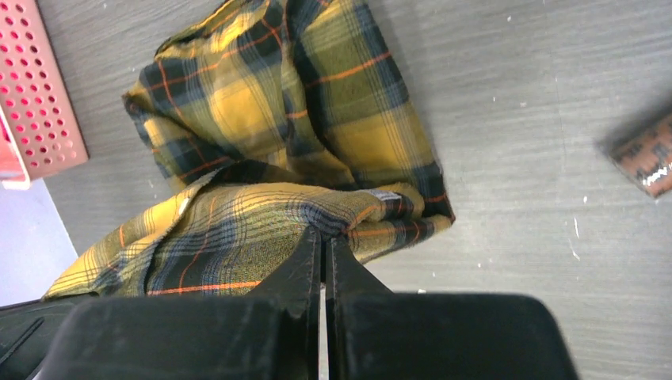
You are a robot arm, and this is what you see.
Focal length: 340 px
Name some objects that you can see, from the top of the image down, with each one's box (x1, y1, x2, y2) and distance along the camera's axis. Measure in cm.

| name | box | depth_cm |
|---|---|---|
| pink plastic basket | [0, 0, 88, 189] | 42.6 |
| brown cylindrical container | [611, 115, 672, 198] | 22.0 |

